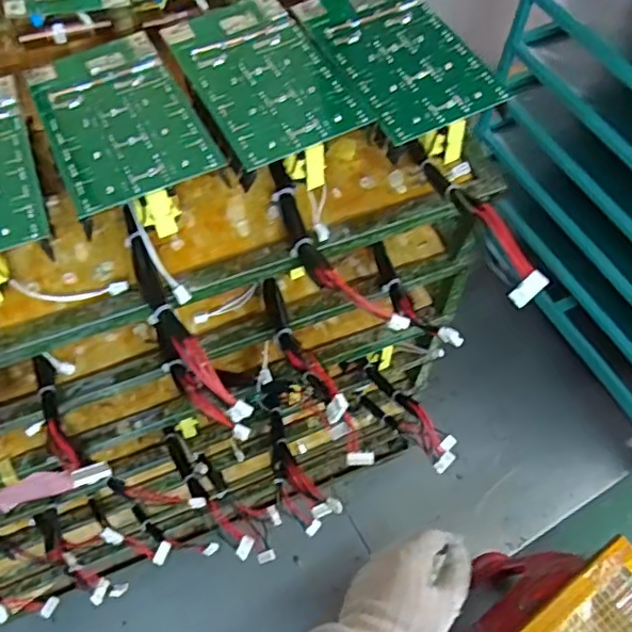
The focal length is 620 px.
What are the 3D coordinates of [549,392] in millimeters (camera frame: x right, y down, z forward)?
(587, 193, 1538)

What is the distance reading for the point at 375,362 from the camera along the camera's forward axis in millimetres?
876

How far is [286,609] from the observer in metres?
1.290

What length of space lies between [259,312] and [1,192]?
27.4cm

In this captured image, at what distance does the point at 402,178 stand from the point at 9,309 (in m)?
0.373

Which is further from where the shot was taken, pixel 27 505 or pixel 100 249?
pixel 27 505

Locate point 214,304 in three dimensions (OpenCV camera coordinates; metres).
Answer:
(-0.111, -0.013, 0.679)

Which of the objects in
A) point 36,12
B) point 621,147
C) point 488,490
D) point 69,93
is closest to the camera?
point 69,93

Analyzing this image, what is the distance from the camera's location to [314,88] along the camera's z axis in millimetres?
565

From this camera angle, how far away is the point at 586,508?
135.7 cm

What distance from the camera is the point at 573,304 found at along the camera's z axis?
145.2cm

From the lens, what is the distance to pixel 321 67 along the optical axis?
58.4 cm

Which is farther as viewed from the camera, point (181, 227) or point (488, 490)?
point (488, 490)

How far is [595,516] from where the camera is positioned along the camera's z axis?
1354mm

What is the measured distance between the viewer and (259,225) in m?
0.567

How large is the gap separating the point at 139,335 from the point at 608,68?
98.4cm

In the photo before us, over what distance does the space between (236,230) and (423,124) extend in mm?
196

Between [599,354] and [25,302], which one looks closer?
[25,302]

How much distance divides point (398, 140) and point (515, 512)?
1071 mm

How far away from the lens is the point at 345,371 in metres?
0.864

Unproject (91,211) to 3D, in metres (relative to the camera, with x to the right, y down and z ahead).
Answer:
(-0.180, -0.084, 0.494)

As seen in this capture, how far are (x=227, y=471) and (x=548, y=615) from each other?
0.535 meters

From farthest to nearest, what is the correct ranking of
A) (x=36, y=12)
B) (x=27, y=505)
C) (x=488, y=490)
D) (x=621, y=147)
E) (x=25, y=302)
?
(x=488, y=490) → (x=621, y=147) → (x=27, y=505) → (x=36, y=12) → (x=25, y=302)
